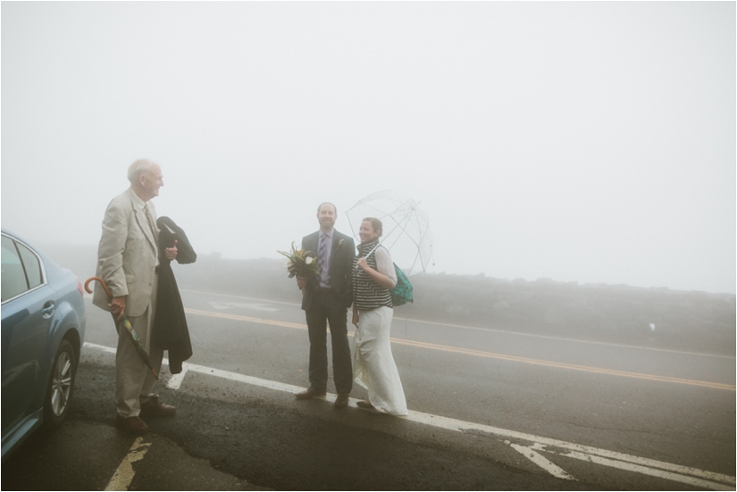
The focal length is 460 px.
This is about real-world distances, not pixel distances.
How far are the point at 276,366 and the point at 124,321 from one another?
8.41 feet

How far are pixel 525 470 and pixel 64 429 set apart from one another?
143 inches

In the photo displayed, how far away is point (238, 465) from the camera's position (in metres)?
3.30

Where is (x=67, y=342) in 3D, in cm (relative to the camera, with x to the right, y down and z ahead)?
(-242, 78, 371)

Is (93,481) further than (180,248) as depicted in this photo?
No

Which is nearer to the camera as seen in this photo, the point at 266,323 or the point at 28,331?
the point at 28,331

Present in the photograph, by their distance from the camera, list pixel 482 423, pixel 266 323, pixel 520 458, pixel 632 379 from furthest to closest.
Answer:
pixel 266 323 > pixel 632 379 > pixel 482 423 > pixel 520 458

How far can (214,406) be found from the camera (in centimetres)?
438

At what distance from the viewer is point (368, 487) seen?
10.4ft

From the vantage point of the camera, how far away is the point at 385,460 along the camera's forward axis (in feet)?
11.6

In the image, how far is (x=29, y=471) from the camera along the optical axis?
304cm

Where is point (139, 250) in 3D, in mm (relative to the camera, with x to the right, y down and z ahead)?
(-1858, 36, 3748)

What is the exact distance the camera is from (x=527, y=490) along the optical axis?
10.7 feet

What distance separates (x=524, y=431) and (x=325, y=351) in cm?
212

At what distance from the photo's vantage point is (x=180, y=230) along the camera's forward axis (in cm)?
418

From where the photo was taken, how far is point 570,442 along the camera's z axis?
4219 mm

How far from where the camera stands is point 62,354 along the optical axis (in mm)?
3602

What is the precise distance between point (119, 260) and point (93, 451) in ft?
4.59

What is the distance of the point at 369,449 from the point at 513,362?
4.07 meters

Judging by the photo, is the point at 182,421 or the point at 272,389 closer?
the point at 182,421

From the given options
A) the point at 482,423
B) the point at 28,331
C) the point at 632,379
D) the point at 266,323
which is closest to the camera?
the point at 28,331

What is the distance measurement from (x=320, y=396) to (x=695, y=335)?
1050 centimetres

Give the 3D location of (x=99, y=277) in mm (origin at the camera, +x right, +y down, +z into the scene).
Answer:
(-2097, 244, 3598)
